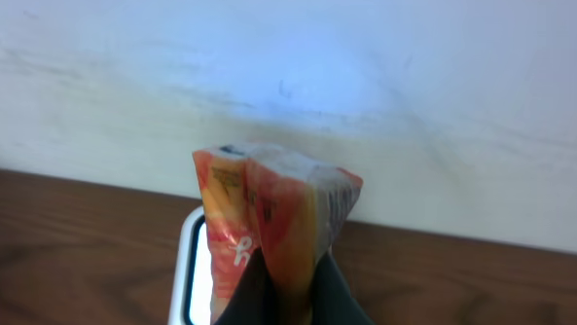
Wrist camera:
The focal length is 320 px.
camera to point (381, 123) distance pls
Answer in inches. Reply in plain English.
Roughly 9.9 inches from the viewpoint.
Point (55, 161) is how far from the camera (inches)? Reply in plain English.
Point (55, 161) sits about 12.5 inches away.
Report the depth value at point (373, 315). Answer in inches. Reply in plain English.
It's roughly 11.7 inches from the lens.
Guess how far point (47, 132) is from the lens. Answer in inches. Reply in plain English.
It's 11.3 inches away.
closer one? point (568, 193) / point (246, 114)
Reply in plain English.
That's point (246, 114).
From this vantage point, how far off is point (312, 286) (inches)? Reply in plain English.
Maybe 2.8 inches.
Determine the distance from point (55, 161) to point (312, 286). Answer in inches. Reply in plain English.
I'd say 13.7 inches.
